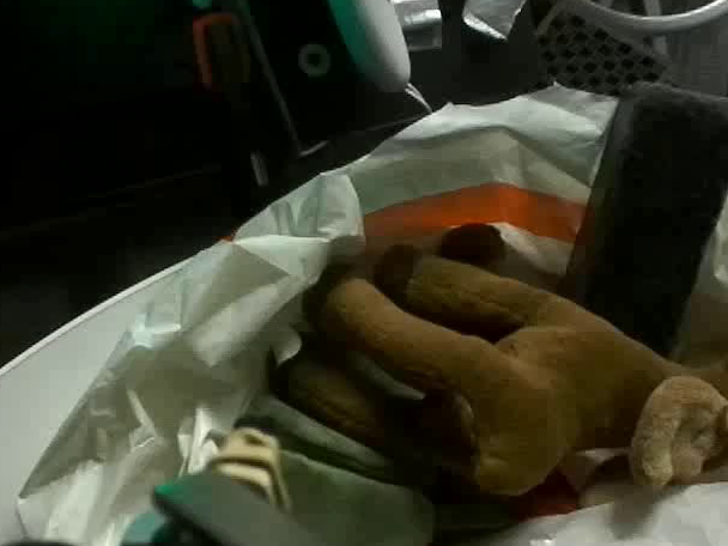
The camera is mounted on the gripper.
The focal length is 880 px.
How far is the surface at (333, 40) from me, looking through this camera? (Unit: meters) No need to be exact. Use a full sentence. The surface at (333, 40) has a depth from the camera of 0.52 meters.
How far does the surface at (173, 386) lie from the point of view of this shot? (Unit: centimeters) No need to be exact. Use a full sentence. The distance between the lens and the surface at (173, 386) is 35 centimeters.
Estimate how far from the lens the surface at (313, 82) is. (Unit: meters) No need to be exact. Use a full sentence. The camera is separated from the surface at (313, 82) by 0.52 meters.
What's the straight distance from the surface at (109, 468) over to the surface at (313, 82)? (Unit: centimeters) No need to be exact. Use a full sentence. The distance from the surface at (109, 468) to the surface at (313, 82) is 27 centimeters.
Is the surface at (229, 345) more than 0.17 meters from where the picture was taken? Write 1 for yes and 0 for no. 1
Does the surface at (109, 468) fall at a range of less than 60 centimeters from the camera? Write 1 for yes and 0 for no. 1
